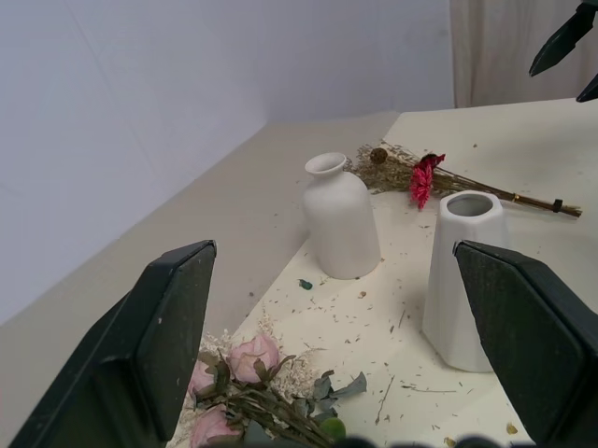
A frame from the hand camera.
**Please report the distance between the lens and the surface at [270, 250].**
Depth: 54.0 centimeters.

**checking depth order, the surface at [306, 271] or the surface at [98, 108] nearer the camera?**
The closer one is the surface at [306, 271].

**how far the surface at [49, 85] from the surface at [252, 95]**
They're about 53.3 centimeters apart.

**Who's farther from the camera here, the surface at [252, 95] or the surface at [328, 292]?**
Probably the surface at [252, 95].

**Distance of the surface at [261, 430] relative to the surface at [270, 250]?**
They're about 28.5 centimeters apart.

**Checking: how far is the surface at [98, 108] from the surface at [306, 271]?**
50.5 centimeters or so.

